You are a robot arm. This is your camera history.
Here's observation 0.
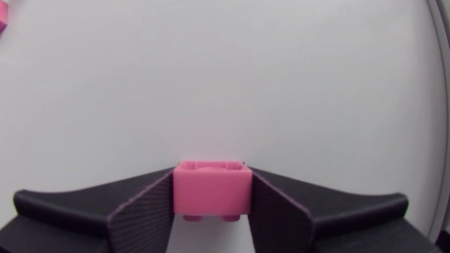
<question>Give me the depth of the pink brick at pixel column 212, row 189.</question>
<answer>86 millimeters</answer>
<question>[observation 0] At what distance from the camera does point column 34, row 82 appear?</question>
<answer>108 millimeters</answer>
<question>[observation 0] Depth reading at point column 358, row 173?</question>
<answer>123 millimeters</answer>
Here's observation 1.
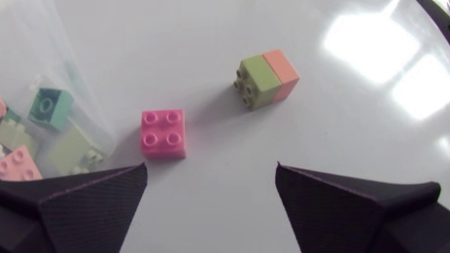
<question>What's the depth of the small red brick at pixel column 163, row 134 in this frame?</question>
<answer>147 millimeters</answer>
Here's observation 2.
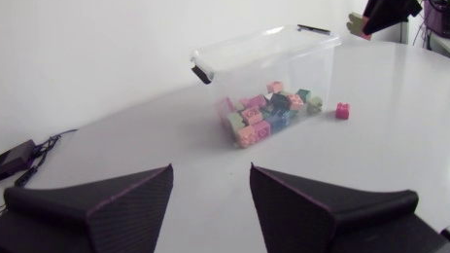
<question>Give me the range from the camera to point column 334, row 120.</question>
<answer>447 millimeters</answer>
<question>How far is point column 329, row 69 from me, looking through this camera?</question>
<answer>403 millimeters</answer>
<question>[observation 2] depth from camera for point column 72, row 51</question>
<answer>556 millimeters</answer>
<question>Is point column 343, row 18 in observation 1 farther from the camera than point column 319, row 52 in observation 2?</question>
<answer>no</answer>
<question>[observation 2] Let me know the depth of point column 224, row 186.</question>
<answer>373 millimeters</answer>
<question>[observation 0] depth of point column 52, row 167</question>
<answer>108 millimeters</answer>
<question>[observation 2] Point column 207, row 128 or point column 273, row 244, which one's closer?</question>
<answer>point column 273, row 244</answer>
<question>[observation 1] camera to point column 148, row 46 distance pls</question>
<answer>199 millimeters</answer>
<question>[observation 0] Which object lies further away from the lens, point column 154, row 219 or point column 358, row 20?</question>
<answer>point column 358, row 20</answer>
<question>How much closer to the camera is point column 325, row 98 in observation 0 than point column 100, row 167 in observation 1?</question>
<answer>28 millimeters</answer>
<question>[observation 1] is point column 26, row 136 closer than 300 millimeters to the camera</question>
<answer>yes</answer>
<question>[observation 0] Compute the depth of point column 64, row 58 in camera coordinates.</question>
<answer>111 millimeters</answer>
